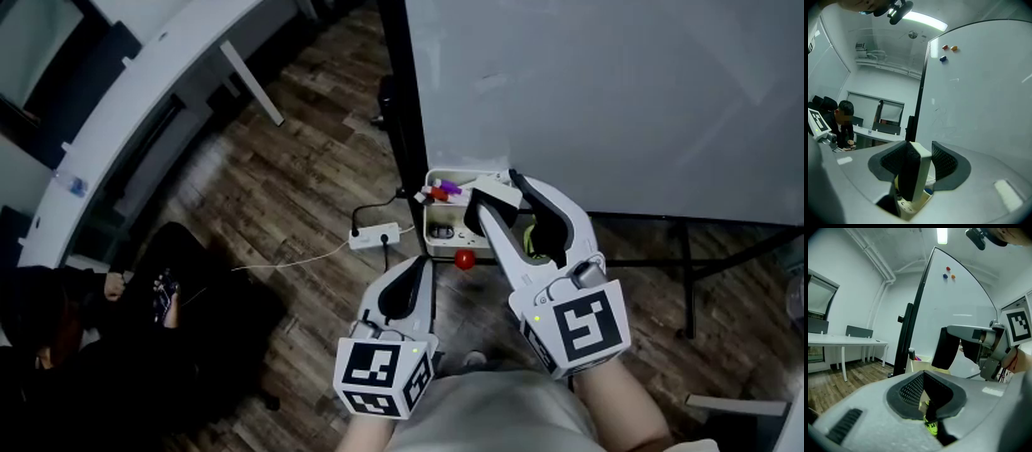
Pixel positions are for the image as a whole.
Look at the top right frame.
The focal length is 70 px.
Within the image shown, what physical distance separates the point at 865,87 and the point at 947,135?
2.695 meters

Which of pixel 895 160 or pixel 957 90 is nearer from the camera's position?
pixel 895 160

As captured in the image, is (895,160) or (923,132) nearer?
(895,160)

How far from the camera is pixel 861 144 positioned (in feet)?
4.395

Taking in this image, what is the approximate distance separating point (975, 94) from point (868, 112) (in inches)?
97.97

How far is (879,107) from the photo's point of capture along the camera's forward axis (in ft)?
6.891

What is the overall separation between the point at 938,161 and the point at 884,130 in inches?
80.23

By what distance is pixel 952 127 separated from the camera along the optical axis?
14.4 cm

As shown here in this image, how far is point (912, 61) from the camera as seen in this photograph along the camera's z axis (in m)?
2.091

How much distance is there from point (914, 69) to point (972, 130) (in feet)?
7.958

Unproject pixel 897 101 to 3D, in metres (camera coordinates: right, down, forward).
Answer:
(-0.744, -0.338, 2.106)

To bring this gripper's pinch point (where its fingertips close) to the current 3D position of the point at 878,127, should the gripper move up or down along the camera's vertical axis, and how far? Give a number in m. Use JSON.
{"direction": "down", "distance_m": 0.421}

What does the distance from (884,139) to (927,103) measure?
4.545 ft

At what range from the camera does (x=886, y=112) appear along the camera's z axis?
217.3cm

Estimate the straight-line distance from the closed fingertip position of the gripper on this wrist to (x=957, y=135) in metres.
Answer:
0.094

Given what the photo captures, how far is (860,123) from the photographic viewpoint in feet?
5.204

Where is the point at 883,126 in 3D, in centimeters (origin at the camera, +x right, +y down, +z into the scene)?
(-106.9, 44.4, 176.0)

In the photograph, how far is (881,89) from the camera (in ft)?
6.488

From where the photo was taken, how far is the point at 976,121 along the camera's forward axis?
11.3 cm

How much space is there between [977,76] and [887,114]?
2429 millimetres

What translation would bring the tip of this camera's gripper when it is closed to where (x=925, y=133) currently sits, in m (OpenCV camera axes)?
(0.025, 0.014, 0.083)

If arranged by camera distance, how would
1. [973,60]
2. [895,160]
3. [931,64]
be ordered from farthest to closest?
[931,64] → [973,60] → [895,160]

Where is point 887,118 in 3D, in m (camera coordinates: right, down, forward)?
(-1.124, 0.227, 2.185)

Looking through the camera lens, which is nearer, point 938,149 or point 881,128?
point 938,149

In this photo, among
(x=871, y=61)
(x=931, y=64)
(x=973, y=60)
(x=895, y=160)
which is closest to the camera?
(x=895, y=160)

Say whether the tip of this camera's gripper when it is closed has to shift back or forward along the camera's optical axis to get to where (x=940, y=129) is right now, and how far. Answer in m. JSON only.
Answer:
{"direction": "forward", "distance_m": 0.056}

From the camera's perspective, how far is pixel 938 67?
22.4cm
